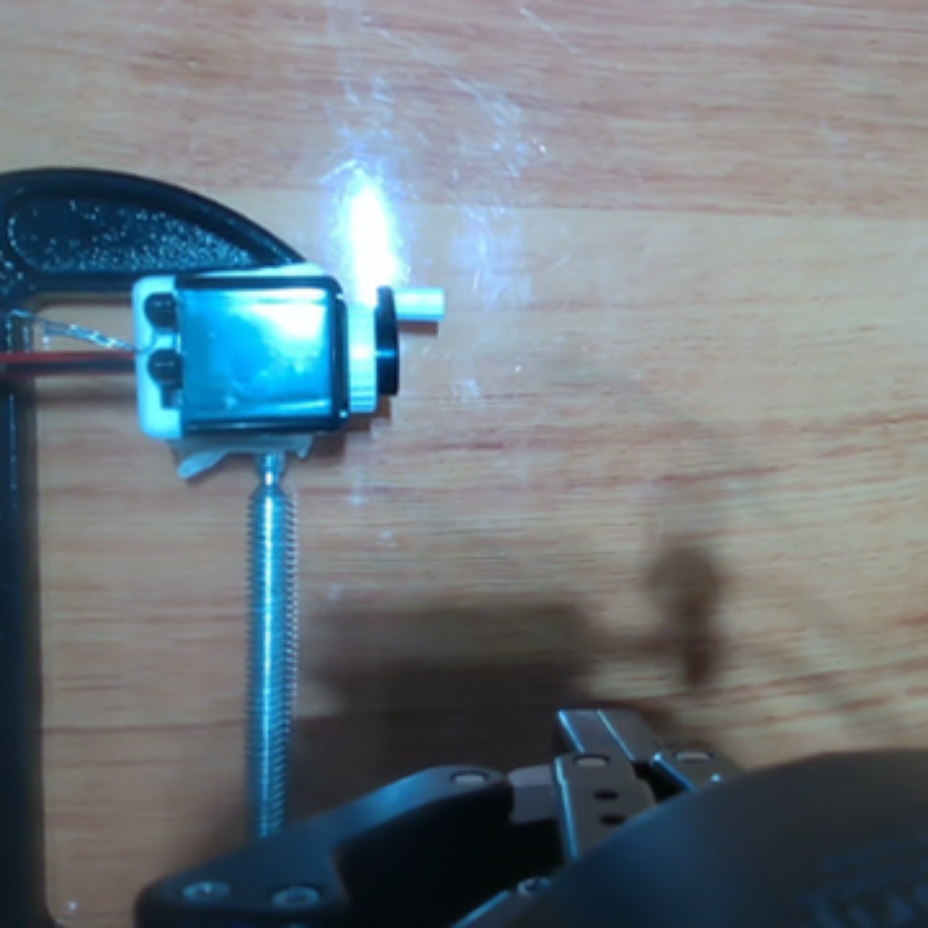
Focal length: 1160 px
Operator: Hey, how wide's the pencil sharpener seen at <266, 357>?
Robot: 47mm.
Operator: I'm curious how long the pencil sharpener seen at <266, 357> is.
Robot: 78mm.
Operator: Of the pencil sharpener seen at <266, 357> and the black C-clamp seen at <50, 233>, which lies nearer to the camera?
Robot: The pencil sharpener.
